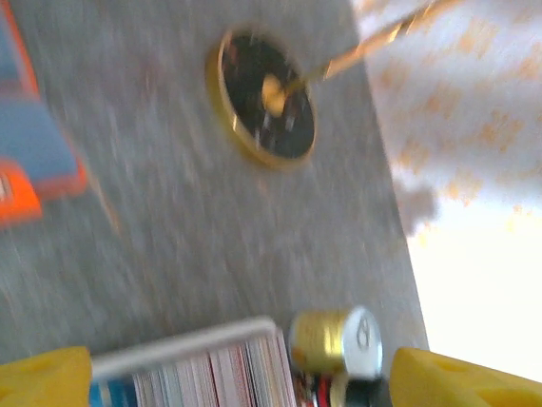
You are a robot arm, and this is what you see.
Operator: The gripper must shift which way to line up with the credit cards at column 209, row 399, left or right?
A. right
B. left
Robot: B
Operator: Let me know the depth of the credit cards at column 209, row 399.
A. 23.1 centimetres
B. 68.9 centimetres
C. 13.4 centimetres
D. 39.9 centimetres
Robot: A
